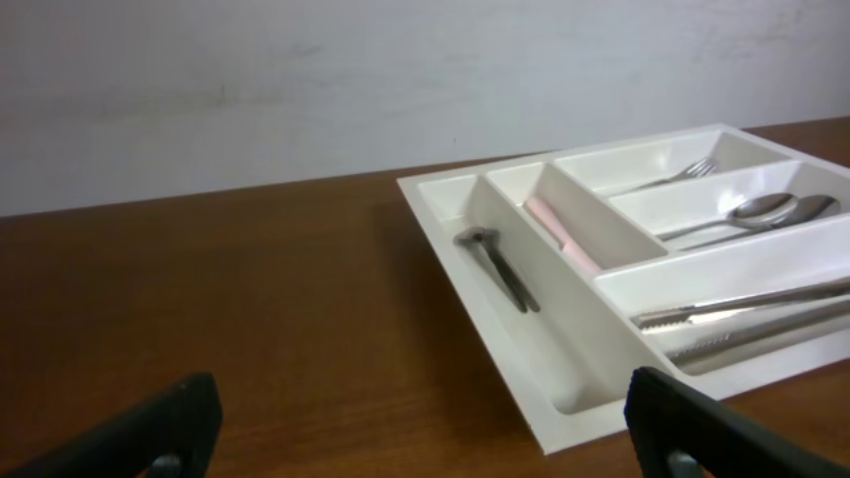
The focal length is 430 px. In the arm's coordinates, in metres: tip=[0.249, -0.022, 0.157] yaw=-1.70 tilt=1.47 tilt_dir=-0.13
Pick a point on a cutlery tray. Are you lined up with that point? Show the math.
Cutlery tray: at (567, 349)
Going straight down, the gripper lands: below the picture
Offset right in the picture: about 0.095 m
Offset up in the picture: about 0.162 m
Picture right, in the arm's axes = (cos(yaw), sin(yaw)) = (cos(-1.70), sin(-1.70)) = (-0.129, -0.992)
Picture up, in the arm's axes = (-sin(yaw), cos(yaw)) = (0.992, -0.129)
Move = offset right * picture right + offset up * picture up = 0.095 * (-0.129, -0.992) + 0.162 * (0.992, -0.129) = (0.148, -0.115) m
Target = tip + move = (0.249, -0.022) + (0.148, -0.115) = (0.397, -0.137) m
Length of the move = sqrt(0.148^2 + (-0.115)^2) = 0.187 m
Lined up (within 0.02 m)? 0.187 >= 0.02, so no
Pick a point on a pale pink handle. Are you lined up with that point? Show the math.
Pale pink handle: at (538, 207)
Going straight down, the gripper lands: below the picture
Offset right in the picture: about 0.118 m
Offset up in the picture: about 0.370 m
Picture right, in the arm's axes = (cos(yaw), sin(yaw)) = (cos(-1.70), sin(-1.70)) = (-0.129, -0.992)
Picture up, in the arm's axes = (-sin(yaw), cos(yaw)) = (0.992, -0.129)
Move = offset right * picture right + offset up * picture up = 0.118 * (-0.129, -0.992) + 0.370 * (0.992, -0.129) = (0.352, -0.165) m
Target = tip + move = (0.249, -0.022) + (0.352, -0.165) = (0.601, -0.187) m
Length of the move = sqrt(0.352^2 + (-0.165)^2) = 0.389 m
Lined up (within 0.02 m)? 0.389 >= 0.02, so no
